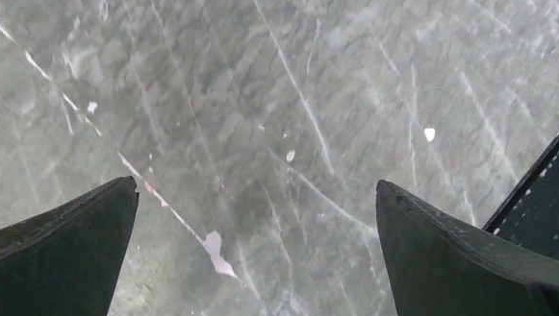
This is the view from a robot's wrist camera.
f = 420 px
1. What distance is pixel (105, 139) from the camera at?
11.1 in
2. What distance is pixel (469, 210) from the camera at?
11.9 in
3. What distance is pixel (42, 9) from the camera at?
11.5 in
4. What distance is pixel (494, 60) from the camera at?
13.0 in
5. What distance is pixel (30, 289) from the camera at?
3.4 in
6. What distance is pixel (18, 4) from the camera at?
11.5 in
